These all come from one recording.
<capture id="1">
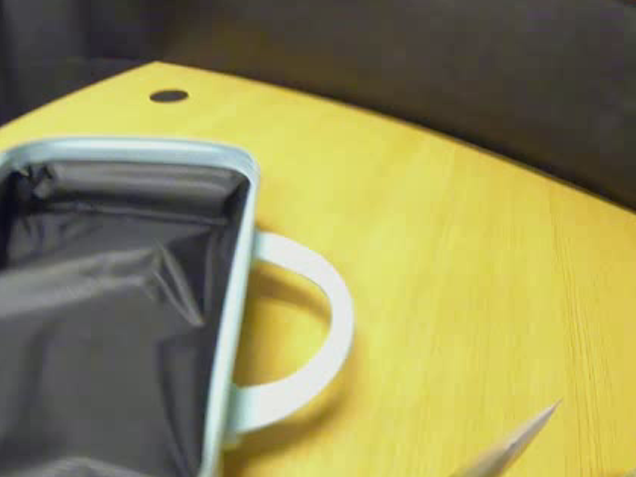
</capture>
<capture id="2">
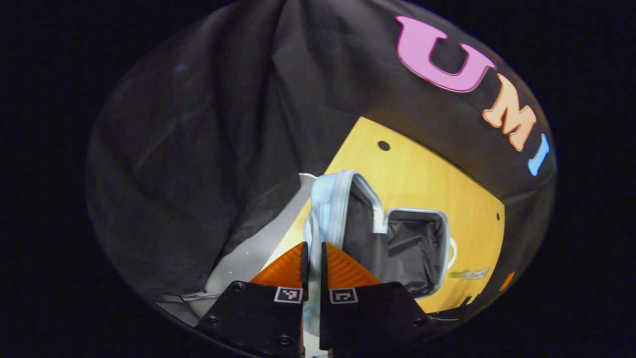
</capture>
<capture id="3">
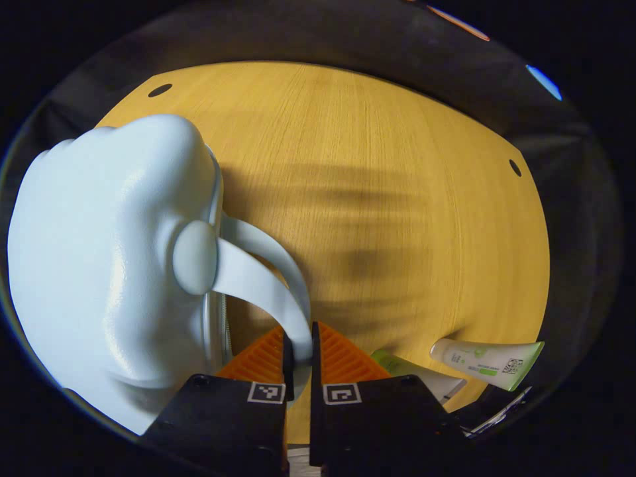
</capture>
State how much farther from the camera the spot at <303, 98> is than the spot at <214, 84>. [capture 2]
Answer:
30.3 cm
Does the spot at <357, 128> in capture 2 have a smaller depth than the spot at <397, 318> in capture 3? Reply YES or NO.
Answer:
NO
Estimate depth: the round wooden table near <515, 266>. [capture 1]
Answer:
43.7 cm
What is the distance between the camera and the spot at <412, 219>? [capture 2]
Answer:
34.7 cm
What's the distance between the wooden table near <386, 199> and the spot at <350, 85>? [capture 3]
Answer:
22.9 cm
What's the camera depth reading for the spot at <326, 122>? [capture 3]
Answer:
22.2 cm
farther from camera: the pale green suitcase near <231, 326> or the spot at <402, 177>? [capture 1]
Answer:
the spot at <402, 177>
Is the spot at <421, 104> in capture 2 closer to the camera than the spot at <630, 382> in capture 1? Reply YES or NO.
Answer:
NO
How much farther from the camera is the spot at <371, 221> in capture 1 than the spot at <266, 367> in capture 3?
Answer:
37.3 cm
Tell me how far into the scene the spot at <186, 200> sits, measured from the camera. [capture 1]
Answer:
37.9 cm
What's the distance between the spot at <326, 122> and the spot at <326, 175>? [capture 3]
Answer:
8.6 cm
